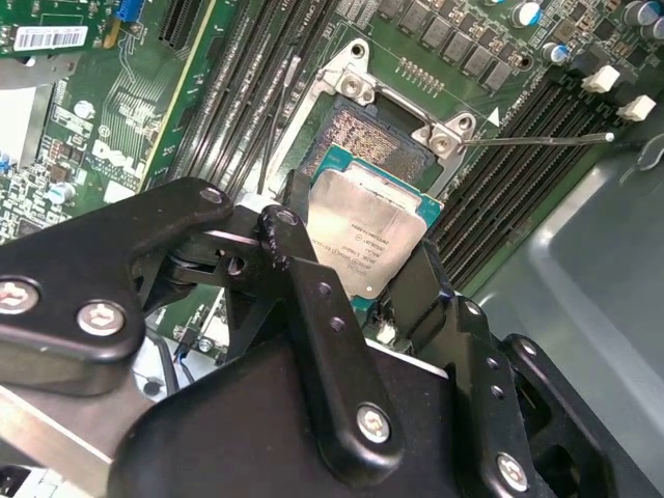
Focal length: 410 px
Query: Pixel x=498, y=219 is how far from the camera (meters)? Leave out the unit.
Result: 0.20
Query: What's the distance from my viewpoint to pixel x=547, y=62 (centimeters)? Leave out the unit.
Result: 17
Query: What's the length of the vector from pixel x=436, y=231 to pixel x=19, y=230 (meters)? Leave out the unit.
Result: 0.22
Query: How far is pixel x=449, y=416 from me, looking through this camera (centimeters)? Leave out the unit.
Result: 8
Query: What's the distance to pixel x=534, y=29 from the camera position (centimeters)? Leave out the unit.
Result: 16
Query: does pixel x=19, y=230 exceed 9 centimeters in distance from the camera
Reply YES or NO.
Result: YES.
